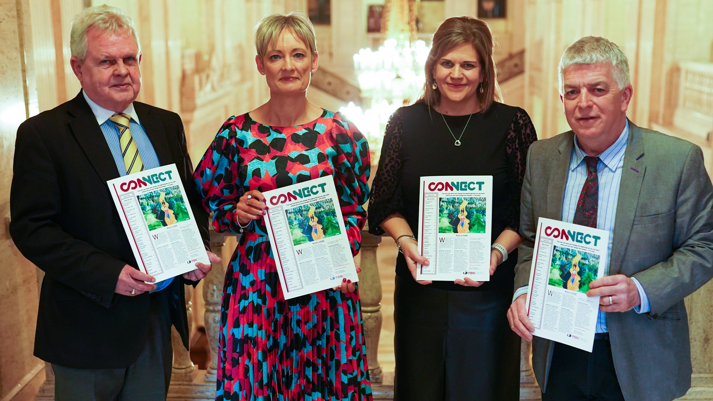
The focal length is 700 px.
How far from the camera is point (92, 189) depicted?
7.47 feet

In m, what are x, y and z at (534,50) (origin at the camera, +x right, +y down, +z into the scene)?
(5.74, -4.84, 21.96)

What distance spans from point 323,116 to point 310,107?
6 cm

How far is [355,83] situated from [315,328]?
21.7 meters

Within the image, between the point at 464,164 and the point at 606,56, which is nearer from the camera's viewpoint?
the point at 606,56

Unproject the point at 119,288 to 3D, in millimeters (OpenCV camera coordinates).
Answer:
(-746, 277, 2258)

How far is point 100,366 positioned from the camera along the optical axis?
7.69ft

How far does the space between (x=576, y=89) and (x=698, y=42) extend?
1206 centimetres

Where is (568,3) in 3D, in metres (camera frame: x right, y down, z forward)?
(5.69, -5.27, 18.18)

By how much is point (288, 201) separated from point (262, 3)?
19348 mm

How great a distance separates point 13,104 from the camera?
3.38m

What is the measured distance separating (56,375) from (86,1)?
403 inches

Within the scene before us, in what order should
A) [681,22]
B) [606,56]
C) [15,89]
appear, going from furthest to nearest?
[681,22] > [15,89] > [606,56]

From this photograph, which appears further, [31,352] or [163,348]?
[31,352]

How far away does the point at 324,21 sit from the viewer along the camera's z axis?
2583cm

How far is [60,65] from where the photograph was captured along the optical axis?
8.71 meters

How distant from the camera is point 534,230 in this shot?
2307 mm

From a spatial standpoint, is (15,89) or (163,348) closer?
(163,348)

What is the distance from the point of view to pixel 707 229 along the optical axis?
2.07 m

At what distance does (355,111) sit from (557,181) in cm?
692

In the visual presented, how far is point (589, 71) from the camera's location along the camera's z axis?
203 centimetres

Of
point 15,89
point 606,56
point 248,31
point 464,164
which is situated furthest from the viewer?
point 248,31

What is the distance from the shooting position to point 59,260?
2227 millimetres
